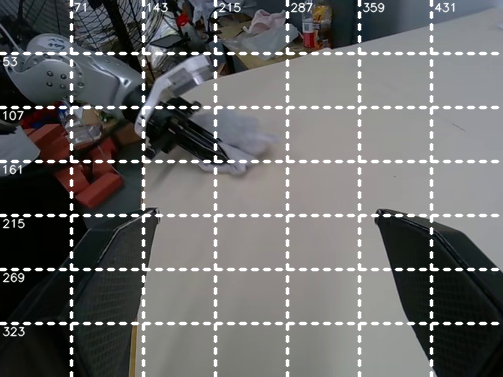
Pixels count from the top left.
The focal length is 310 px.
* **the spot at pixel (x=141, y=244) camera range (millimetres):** 87
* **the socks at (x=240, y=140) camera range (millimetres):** 376
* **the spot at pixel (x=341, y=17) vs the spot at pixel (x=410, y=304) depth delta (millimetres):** 827
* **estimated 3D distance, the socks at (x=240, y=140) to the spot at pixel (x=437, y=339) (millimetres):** 323
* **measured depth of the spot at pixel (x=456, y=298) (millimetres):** 64
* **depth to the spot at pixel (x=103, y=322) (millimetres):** 63
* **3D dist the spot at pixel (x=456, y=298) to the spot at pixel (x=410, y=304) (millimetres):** 21
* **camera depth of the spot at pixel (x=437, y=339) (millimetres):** 71
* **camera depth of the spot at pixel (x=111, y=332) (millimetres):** 66
